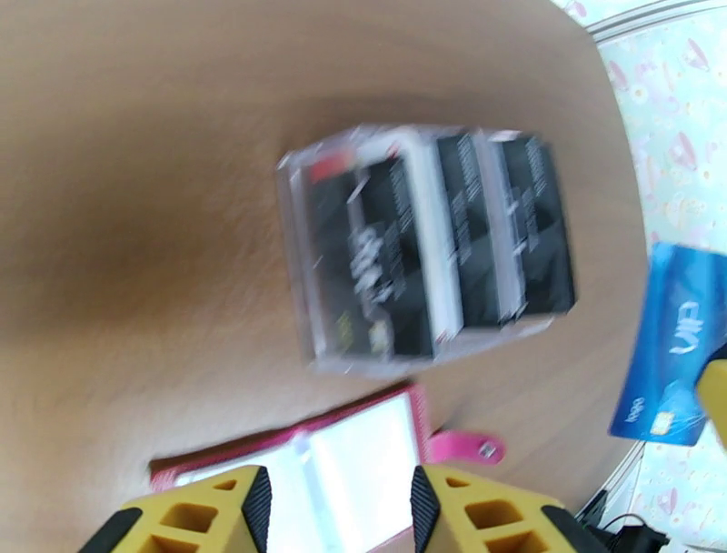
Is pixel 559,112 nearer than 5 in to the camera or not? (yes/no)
no

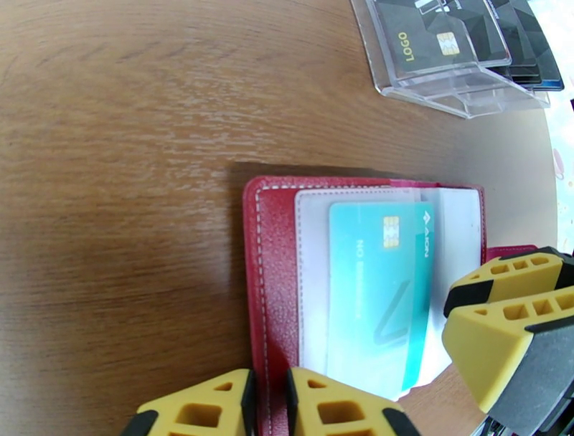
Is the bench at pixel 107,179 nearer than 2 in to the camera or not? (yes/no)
no

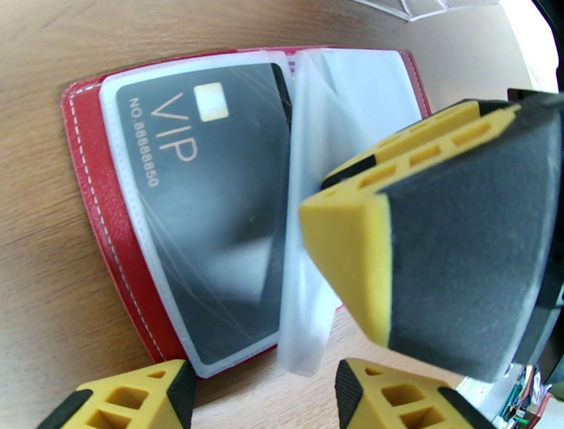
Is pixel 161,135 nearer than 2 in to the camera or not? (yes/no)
no

